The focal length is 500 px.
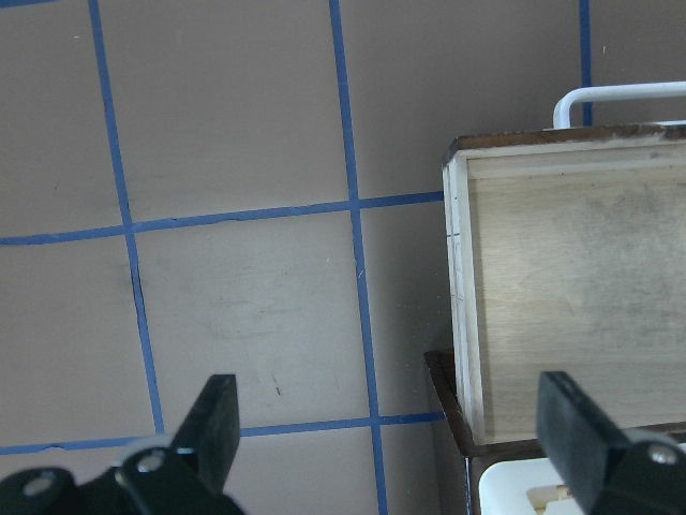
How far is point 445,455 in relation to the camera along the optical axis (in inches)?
17.36

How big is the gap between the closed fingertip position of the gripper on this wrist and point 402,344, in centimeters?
38.5

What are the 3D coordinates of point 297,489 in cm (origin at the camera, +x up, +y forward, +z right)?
(-26.3, 56.3, -6.1)

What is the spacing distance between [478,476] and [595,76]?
1.303 ft

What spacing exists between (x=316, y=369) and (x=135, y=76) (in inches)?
14.09

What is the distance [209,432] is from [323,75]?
447mm

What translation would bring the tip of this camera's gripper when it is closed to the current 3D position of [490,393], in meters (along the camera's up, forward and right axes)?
(-0.072, 0.248, 0.101)

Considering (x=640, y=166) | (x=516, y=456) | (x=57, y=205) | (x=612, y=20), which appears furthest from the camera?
(x=57, y=205)

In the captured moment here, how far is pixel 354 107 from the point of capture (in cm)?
50.7

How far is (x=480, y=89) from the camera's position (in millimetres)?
501

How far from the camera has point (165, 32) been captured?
1.650 ft

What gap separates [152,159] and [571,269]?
0.417 m

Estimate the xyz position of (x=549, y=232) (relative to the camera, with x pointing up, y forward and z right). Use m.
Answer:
(0.019, 0.406, 0.160)

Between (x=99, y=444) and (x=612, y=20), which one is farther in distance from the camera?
(x=99, y=444)

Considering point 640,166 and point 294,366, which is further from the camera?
point 294,366

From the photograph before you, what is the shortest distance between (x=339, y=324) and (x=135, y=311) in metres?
0.221

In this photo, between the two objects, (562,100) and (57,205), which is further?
(57,205)

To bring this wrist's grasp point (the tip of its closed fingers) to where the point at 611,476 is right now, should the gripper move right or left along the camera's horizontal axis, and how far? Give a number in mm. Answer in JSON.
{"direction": "right", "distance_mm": 38}

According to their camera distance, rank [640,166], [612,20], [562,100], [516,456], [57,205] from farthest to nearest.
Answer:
[57,205]
[612,20]
[640,166]
[562,100]
[516,456]

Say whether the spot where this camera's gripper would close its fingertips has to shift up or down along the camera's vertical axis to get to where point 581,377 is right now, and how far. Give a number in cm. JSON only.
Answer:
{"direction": "down", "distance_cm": 5.9}

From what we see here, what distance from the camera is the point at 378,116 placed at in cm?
50.8

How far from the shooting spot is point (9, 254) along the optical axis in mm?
538

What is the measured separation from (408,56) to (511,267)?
239 mm

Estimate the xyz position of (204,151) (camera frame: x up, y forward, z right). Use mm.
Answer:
(108, 518, -152)

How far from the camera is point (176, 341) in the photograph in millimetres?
545

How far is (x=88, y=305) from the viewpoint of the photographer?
21.37 inches

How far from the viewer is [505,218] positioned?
1.338 ft
